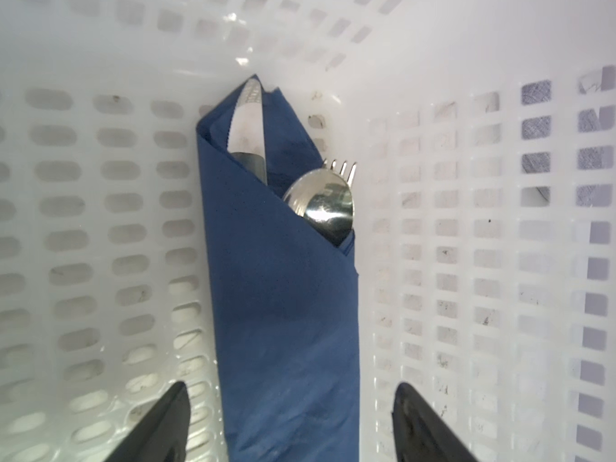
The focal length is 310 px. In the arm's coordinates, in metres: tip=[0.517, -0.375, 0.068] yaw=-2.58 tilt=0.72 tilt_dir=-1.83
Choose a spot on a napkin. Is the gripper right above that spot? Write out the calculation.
Napkin: pixel (281, 311)
Spot straight below the gripper: (244, 361)
Offset right in the image ≈ 0.007 m
Offset up in the image ≈ 0.023 m
Image right, in the arm's axes = (cos(yaw), sin(yaw)) = (cos(-2.58), sin(-2.58)) = (-0.846, -0.533)
Image up, in the arm's axes = (-sin(yaw), cos(yaw)) = (0.533, -0.846)
Move = offset right × image right + offset up × image up = 0.007 × (-0.846, -0.533) + 0.023 × (0.533, -0.846) = (0.006, -0.023) m
New position = tip + move = (0.517, -0.375) + (0.006, -0.023) = (0.523, -0.398) m
Length of the move = √(0.006² + (-0.023)²) = 0.024 m
Lined up (within 0.02 m)? 0.024 ≥ 0.02, so no
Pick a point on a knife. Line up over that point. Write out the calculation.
Knife: pixel (247, 122)
Spot straight below the gripper: (244, 361)
Offset right in the image ≈ -0.003 m
Offset up in the image ≈ 0.088 m
Image right, in the arm's axes = (cos(yaw), sin(yaw)) = (cos(-2.58), sin(-2.58)) = (-0.846, -0.533)
Image up, in the arm's axes = (-sin(yaw), cos(yaw)) = (0.533, -0.846)
Move = offset right × image right + offset up × image up = -0.003 × (-0.846, -0.533) + 0.088 × (0.533, -0.846) = (0.049, -0.073) m
New position = tip + move = (0.517, -0.375) + (0.049, -0.073) = (0.566, -0.448) m
Length of the move = √(0.049² + (-0.073)²) = 0.088 m
Lined up before moving (within 0.02 m)? 0.088 ≥ 0.02, so no
